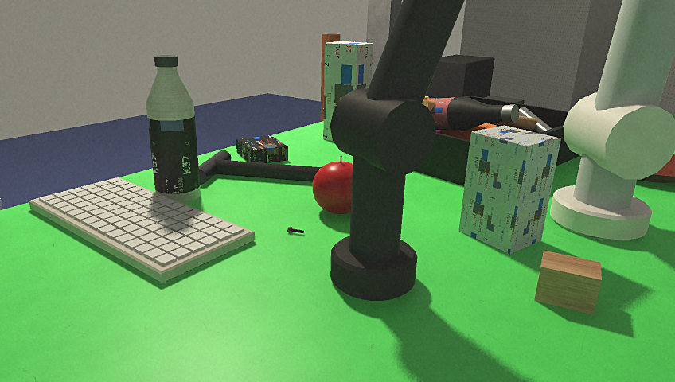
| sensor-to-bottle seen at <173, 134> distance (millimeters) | 669 |
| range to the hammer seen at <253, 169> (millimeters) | 804 |
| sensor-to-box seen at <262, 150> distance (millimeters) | 883 |
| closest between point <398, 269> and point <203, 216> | point <398, 269> |
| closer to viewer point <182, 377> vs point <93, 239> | point <182, 377> |
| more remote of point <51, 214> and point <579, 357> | point <51, 214> |
